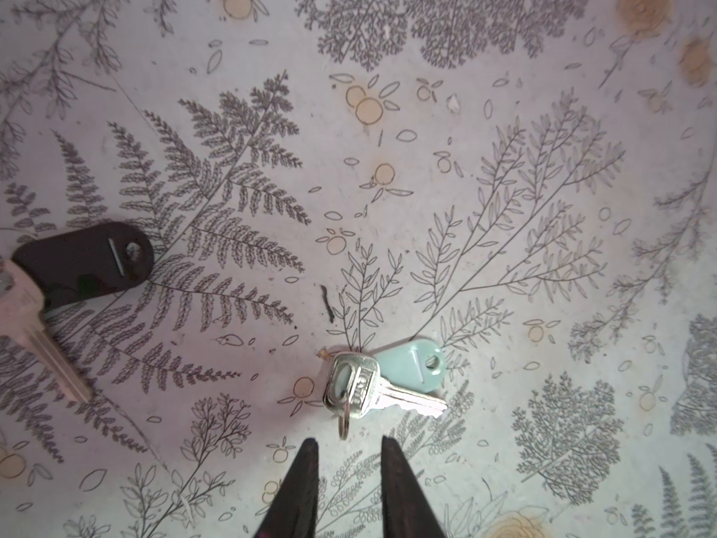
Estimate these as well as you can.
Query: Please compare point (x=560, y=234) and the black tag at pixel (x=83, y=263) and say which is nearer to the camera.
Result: black tag at pixel (x=83, y=263)
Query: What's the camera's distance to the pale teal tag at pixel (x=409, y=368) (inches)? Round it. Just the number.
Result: 5
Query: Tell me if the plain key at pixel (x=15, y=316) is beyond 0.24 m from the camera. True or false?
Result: false
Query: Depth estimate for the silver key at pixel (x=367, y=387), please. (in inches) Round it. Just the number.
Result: 5
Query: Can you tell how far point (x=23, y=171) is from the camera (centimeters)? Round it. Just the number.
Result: 10
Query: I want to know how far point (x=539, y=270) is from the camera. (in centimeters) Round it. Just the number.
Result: 14
